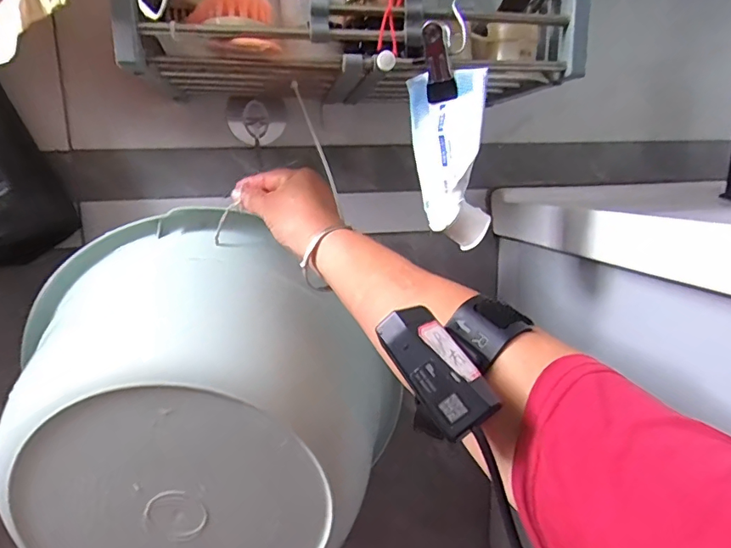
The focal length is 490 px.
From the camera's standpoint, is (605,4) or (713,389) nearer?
(713,389)

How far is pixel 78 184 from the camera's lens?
1.708 feet

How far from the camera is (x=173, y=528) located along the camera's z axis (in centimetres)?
38.1

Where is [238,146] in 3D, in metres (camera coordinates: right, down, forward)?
(-0.138, -0.139, 0.539)

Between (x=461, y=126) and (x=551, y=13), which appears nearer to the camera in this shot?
(x=461, y=126)

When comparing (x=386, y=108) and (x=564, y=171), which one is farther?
(x=564, y=171)

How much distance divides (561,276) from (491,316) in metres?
0.227

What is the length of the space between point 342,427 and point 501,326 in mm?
207

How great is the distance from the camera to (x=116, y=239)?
0.454 metres

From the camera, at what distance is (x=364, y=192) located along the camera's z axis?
0.571 metres

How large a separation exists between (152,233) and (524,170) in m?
0.447

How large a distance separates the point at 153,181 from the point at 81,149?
0.245 feet

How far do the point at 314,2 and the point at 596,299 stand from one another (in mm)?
331

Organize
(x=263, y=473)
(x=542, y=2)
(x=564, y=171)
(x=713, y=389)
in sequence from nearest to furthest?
(x=713, y=389) → (x=263, y=473) → (x=542, y=2) → (x=564, y=171)

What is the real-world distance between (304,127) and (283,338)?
26.3 centimetres

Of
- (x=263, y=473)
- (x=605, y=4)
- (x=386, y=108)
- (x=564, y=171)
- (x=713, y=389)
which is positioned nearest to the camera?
(x=713, y=389)

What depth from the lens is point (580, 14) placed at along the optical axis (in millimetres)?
381

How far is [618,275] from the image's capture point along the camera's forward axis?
1.297ft

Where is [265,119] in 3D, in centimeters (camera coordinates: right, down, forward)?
(-10.9, -16.9, 53.9)

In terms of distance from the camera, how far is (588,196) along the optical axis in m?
0.589

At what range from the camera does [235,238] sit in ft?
1.440

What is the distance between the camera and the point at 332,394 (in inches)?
16.94

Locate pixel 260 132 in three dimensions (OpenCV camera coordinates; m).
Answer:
(-0.114, -0.154, 0.537)
